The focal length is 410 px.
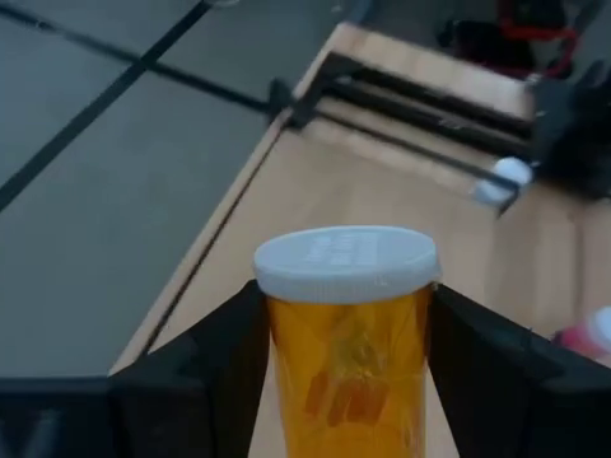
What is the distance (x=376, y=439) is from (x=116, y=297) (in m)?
1.271

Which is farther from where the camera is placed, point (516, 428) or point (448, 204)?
point (448, 204)

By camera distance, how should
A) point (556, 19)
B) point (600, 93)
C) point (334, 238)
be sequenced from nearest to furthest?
point (334, 238), point (600, 93), point (556, 19)

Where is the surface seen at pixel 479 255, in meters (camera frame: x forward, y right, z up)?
(0.311, 0.133, -0.020)

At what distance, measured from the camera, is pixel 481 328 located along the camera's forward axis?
76 millimetres

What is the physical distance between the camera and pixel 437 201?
0.333 metres

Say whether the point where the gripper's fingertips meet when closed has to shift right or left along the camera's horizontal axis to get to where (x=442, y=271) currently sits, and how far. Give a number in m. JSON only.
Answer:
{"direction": "right", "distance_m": 0.088}

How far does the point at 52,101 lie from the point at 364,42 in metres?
1.427

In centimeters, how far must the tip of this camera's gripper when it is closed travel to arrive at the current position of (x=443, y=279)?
20.8

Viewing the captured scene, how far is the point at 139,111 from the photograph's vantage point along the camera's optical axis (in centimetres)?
160.3

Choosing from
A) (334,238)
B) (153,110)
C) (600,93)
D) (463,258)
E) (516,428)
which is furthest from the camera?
(153,110)

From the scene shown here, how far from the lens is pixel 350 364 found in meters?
0.089

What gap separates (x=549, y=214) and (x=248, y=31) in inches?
70.68

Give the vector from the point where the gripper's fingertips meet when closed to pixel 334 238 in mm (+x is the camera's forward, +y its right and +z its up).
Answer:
(11, -4, 17)

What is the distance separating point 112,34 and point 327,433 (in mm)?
2150

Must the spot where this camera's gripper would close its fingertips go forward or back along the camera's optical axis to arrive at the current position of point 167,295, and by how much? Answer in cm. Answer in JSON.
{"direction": "forward", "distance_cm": 16.4}

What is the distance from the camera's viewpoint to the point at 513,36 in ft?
6.064

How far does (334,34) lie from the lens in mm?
671

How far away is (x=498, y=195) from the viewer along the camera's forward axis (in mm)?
459

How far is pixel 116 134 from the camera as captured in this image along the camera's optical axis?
1.536 m

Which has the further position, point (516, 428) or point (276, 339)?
point (276, 339)

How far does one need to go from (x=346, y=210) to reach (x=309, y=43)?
1.839 m

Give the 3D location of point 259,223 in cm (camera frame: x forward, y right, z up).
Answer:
(30.6, -3.4, 0.4)

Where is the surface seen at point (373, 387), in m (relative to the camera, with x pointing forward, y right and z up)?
(0.090, 0.015, -0.035)

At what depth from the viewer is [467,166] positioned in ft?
1.831

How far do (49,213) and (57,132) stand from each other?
356 millimetres

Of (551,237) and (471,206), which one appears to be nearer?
(471,206)
